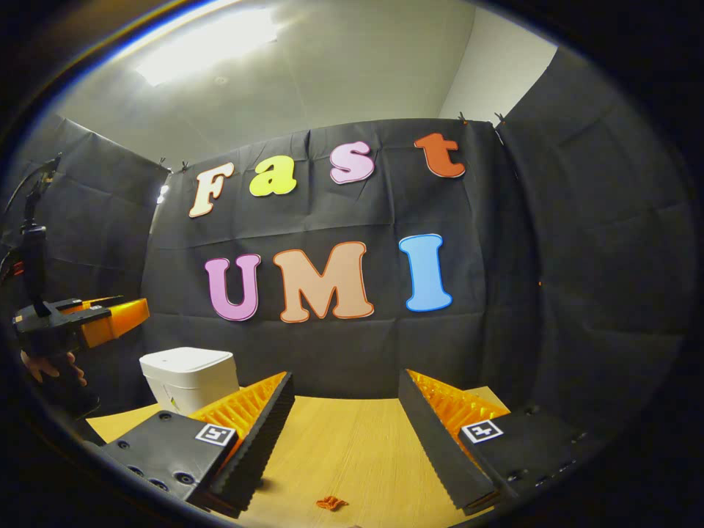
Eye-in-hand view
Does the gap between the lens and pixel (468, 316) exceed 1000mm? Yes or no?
no
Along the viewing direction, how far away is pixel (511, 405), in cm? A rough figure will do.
62cm
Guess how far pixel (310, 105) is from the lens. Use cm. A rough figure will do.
206cm
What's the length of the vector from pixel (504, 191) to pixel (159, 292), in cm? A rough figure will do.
172cm
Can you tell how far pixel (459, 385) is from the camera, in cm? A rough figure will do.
67cm
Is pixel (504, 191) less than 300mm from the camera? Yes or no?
no
